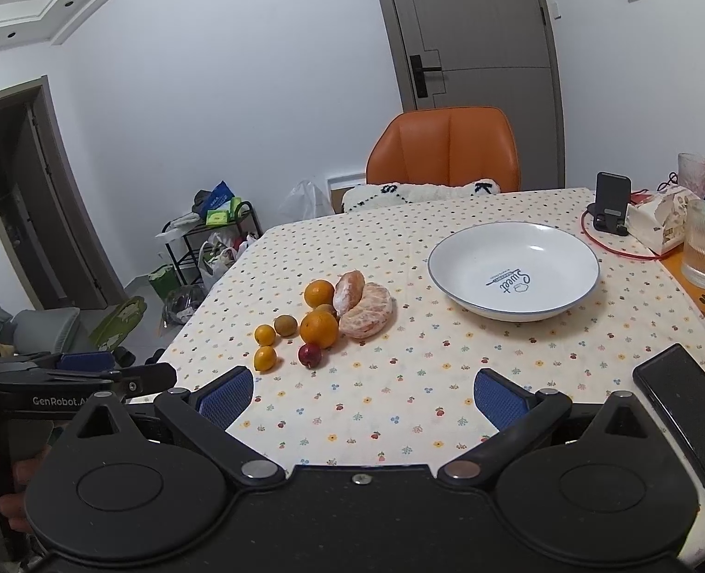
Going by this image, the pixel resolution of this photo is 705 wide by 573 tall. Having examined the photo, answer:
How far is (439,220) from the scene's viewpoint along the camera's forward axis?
0.60m

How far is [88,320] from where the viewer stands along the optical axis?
240.0 centimetres

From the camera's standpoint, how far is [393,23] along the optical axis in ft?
4.59

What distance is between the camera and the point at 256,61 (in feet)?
5.28

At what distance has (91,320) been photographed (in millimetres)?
2354

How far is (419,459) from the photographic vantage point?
0.787 ft

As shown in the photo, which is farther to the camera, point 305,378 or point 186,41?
point 186,41

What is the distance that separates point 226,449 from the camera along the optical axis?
6.2 cm

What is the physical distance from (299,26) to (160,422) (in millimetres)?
2028

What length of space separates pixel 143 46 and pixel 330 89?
137.8 centimetres

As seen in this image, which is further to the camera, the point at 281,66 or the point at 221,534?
the point at 281,66

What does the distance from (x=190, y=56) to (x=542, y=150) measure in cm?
216.6

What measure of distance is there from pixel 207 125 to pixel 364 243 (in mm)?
1824

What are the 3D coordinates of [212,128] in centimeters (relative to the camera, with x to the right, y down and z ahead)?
(-87.1, -97.3, 186.0)

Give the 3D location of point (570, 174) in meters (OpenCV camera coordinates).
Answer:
(1.209, -0.627, 1.571)

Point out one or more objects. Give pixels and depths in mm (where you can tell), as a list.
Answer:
- white plate [445, 269]: 418 mm
- dark phone [681, 407]

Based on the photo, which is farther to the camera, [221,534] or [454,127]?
[454,127]

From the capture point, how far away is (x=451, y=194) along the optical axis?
35.12 inches
